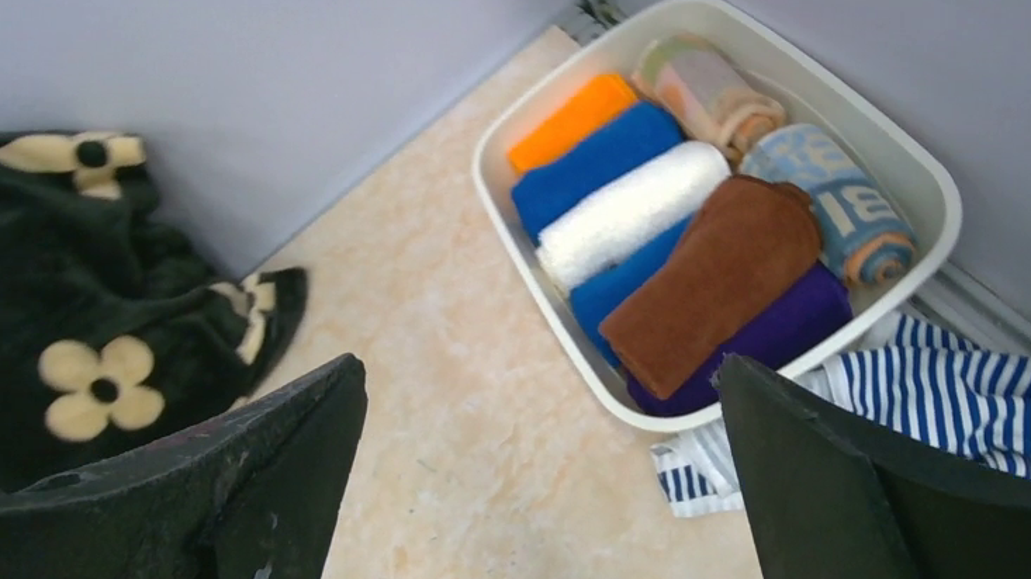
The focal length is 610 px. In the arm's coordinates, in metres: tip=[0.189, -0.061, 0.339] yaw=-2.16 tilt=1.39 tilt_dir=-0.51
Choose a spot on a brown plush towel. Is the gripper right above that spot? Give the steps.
Brown plush towel: pixel (750, 242)
Spot straight below the gripper: (749, 525)
Offset right in the image: about 0.040 m
Offset up in the image: about 0.156 m
Image right, in the arm's axes = (cos(yaw), sin(yaw)) = (cos(-2.16), sin(-2.16)) = (-0.556, -0.831)
Image up, in the arm's axes = (-sin(yaw), cos(yaw)) = (0.831, -0.556)
Move = offset right * image right + offset up * image up = 0.040 * (-0.556, -0.831) + 0.156 * (0.831, -0.556) = (0.107, -0.120) m
Target = tip + move = (0.189, -0.061) + (0.107, -0.120) = (0.296, -0.181) m
Distance to move = sqrt(0.107^2 + (-0.120)^2) = 0.161 m
Lined up (within 0.02 m)? 0.161 >= 0.02, so no
